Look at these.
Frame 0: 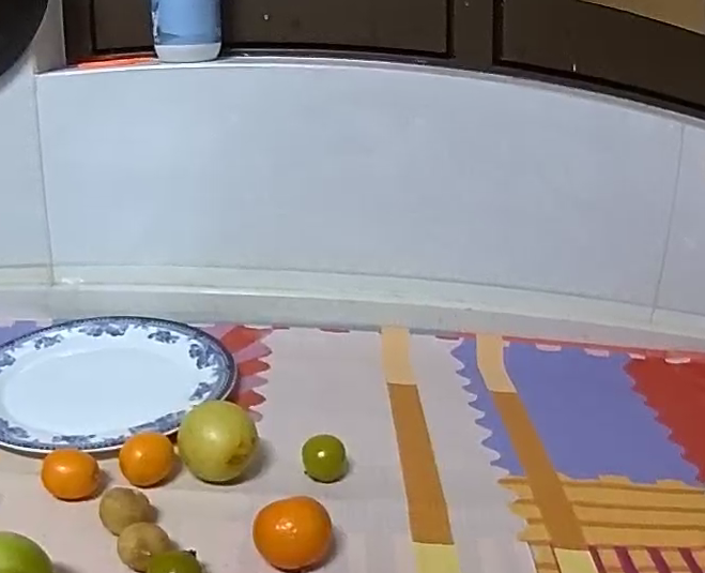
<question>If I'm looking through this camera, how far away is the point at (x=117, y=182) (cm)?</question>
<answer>56.1 cm</answer>
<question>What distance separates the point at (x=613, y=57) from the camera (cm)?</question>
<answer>60.1 cm</answer>
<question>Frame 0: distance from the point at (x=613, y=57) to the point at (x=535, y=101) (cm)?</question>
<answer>13.5 cm</answer>
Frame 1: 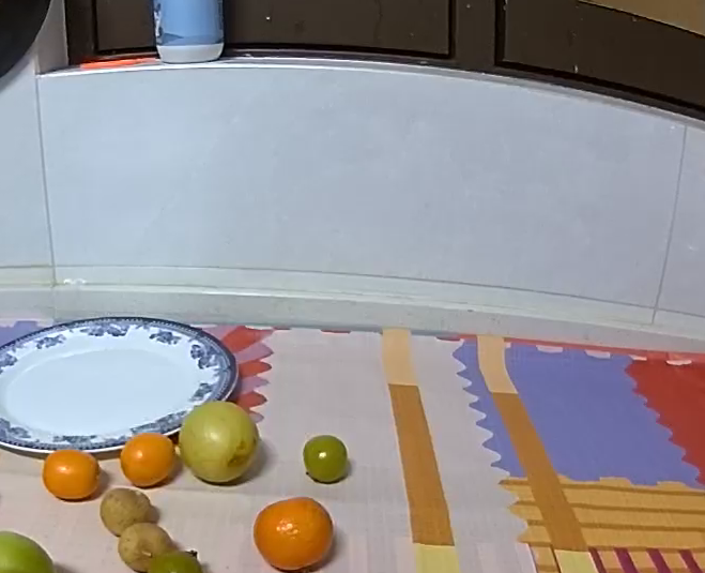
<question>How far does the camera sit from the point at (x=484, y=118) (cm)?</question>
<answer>55.6 cm</answer>
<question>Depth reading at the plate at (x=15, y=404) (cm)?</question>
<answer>44.6 cm</answer>
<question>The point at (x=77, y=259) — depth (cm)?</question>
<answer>58.4 cm</answer>
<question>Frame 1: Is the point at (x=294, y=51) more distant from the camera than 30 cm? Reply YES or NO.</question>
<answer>YES</answer>
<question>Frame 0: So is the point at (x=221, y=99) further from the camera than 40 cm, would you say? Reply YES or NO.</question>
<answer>YES</answer>
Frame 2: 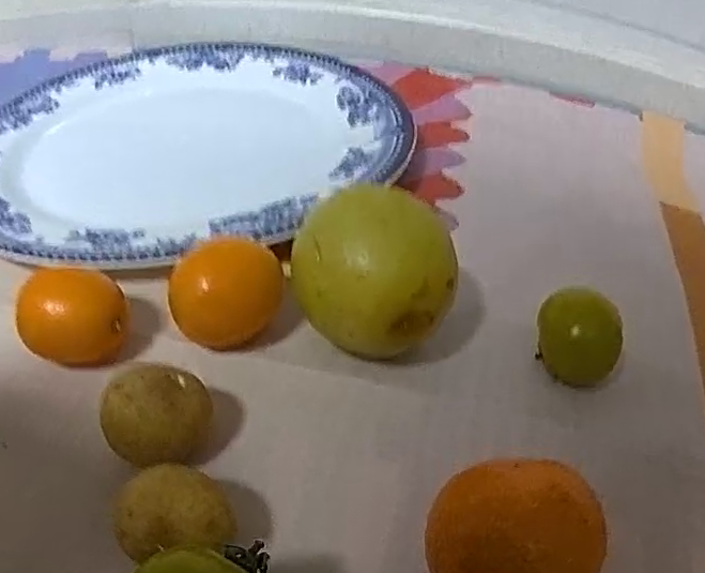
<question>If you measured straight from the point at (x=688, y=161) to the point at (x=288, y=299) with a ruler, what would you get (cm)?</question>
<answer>24.9 cm</answer>
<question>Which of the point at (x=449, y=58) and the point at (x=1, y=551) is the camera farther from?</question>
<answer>The point at (x=449, y=58)</answer>
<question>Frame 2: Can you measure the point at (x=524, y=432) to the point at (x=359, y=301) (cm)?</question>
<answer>6.1 cm</answer>
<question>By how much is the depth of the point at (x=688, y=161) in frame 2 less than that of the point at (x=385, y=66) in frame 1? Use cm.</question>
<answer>23.9 cm</answer>
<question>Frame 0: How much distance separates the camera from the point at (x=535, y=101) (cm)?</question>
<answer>55.2 cm</answer>
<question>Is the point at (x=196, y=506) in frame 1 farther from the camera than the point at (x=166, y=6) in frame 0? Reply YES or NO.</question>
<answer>NO</answer>
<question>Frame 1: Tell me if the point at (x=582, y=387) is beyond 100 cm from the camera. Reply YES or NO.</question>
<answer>NO</answer>
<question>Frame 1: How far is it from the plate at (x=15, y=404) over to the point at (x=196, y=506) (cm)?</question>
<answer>19.0 cm</answer>
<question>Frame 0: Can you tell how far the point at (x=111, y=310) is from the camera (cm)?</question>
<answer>58.4 cm</answer>
